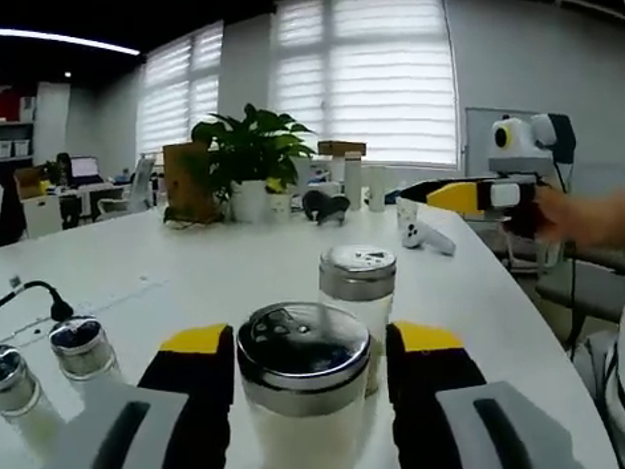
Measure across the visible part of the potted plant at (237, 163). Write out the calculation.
Actual span ~ 30.4 cm
Edge pixels: (213, 192), (279, 114)
Apparent span = sqrt((279 - 213)**2 + (192 - 114)**2) = 102 px
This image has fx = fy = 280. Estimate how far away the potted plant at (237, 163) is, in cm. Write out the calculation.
Depth = focal length * actual span / apparent span = 280 * 30.4 / 102 = 83.5 cm
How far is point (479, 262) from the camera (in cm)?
47.0
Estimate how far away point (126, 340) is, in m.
0.233
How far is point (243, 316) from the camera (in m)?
0.317
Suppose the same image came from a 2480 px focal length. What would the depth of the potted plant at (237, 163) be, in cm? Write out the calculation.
Depth = focal length * actual span / apparent span = 2480 * 30.4 / 102 = 739.1 cm
